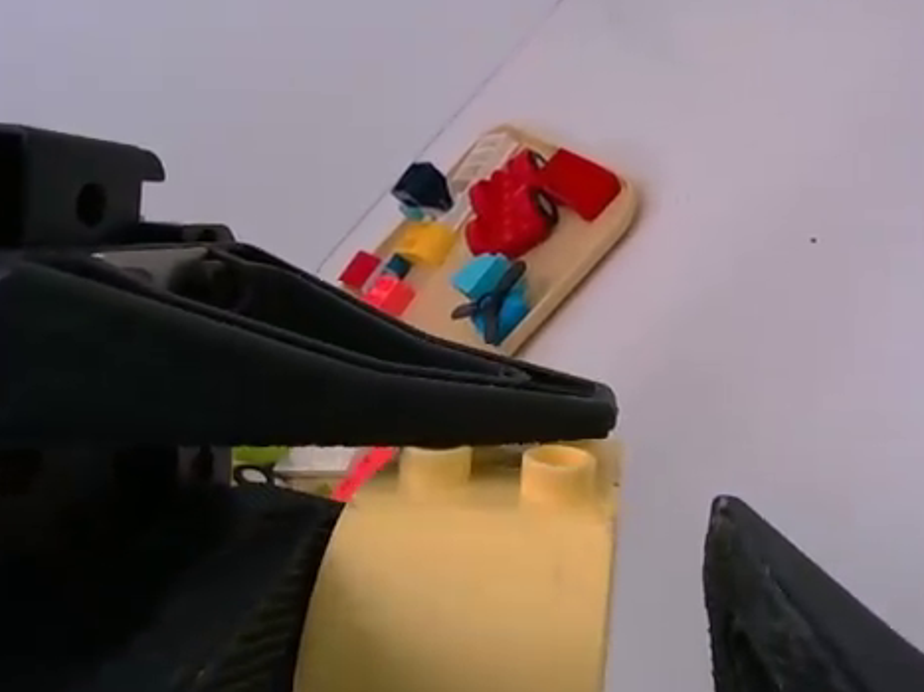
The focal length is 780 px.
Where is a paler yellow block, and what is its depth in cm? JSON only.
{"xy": [460, 605], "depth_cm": 8.2}
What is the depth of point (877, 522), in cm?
26.2
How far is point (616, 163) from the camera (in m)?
0.532
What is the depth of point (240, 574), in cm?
7.3
